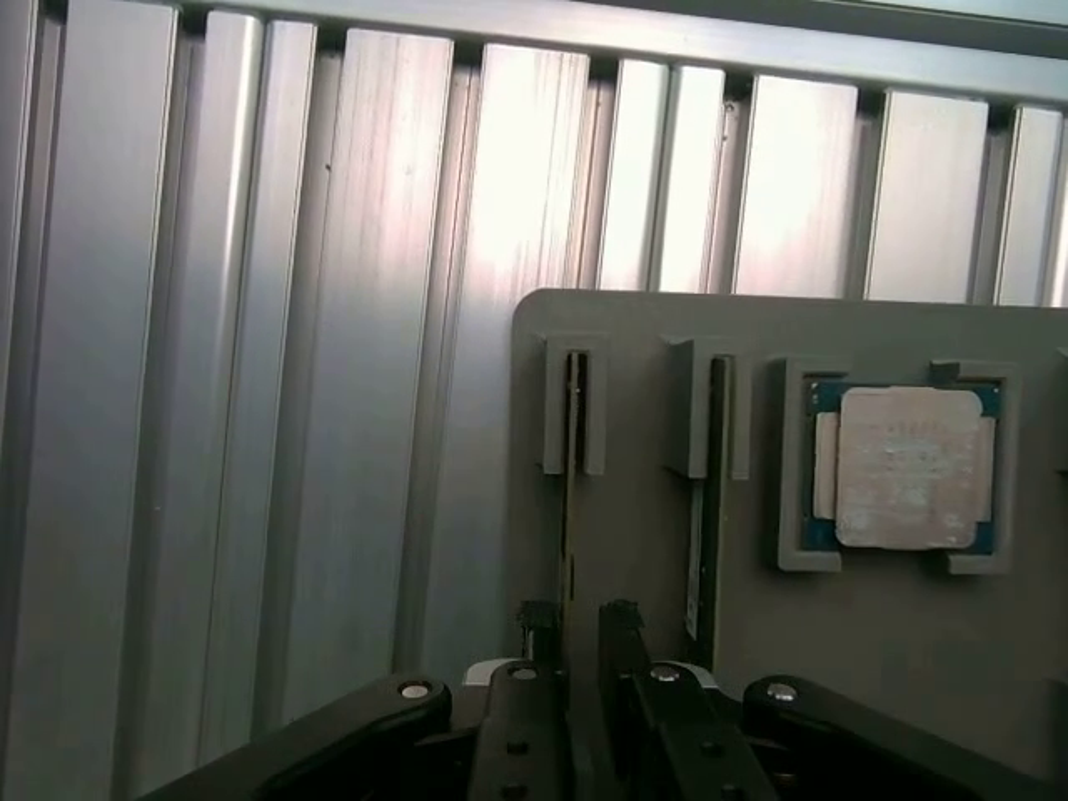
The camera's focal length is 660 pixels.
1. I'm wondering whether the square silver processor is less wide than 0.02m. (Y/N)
N.
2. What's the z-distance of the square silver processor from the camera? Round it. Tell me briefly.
Seen from the camera, the square silver processor lies at a depth of 0.17m.
